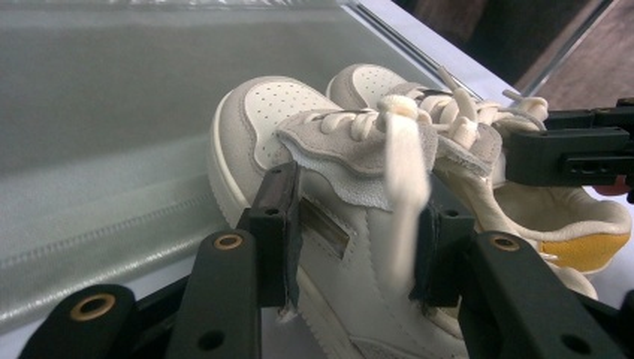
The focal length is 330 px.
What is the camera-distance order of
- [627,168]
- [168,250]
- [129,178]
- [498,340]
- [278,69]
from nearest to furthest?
[498,340], [627,168], [168,250], [129,178], [278,69]

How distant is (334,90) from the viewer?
0.186 meters

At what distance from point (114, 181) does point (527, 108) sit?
0.202 meters

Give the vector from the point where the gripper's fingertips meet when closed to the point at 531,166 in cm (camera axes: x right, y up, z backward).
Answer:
(7.5, 1.3, -1.4)

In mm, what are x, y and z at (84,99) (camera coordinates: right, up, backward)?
(-143, 49, -198)

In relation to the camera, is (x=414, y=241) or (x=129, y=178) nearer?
(x=414, y=241)

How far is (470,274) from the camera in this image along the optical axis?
0.071 meters

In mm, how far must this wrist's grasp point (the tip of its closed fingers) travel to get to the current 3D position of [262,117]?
48

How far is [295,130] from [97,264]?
10.5 centimetres

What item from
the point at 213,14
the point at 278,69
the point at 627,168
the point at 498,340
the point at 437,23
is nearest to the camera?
the point at 498,340

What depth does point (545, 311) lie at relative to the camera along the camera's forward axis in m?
0.051

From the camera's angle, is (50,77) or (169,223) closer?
(169,223)

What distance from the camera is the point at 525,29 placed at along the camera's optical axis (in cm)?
103.3

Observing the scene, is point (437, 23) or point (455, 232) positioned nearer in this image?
point (455, 232)

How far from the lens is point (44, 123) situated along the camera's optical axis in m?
0.178

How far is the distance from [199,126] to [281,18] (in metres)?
0.197

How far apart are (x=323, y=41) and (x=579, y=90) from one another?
3.384 feet

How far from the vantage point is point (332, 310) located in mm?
95

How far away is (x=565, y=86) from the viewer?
1.007m

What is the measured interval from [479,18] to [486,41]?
0.276 ft

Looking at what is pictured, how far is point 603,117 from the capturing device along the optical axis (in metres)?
0.162

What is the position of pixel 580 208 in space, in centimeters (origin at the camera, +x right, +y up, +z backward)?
(9.4, -1.0, -11.4)

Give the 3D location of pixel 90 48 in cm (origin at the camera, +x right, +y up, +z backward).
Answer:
(-16.2, 9.4, -23.0)

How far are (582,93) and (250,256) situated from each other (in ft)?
4.126

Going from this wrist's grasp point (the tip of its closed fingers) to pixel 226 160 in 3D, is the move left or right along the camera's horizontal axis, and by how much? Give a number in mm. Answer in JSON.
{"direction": "left", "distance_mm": 45}

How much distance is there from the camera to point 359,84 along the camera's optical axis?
181 mm

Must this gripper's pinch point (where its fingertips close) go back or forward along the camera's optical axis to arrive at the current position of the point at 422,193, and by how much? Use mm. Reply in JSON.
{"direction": "back", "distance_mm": 33}
